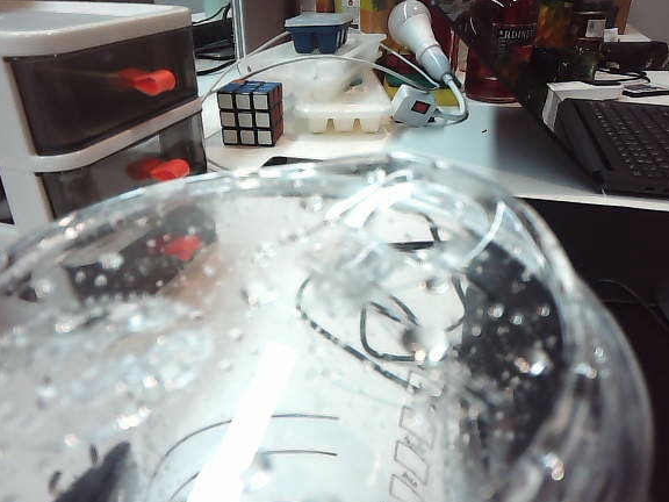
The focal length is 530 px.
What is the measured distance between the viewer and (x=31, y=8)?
324 millimetres

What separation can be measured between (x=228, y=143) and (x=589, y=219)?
373mm

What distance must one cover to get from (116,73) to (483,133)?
1.519ft

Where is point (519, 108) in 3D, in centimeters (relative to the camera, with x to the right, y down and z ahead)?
(25.2, -19.3, 71.6)

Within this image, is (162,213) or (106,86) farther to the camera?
(162,213)

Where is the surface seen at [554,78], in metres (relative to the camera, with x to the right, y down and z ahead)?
(0.318, -0.249, 0.762)

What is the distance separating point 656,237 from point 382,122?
1.086ft

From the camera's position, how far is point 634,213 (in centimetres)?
41.7

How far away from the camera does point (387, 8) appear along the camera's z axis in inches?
30.87

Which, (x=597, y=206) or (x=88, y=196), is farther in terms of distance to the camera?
(x=597, y=206)

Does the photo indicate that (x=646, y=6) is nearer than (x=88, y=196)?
No

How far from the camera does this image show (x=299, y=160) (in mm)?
537

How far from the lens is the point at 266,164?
1.720 ft

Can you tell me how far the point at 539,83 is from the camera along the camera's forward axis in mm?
719

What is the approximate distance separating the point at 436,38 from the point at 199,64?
1.534ft

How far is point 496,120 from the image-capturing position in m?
0.668

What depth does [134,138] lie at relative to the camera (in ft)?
0.920

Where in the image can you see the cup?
[310, 356]
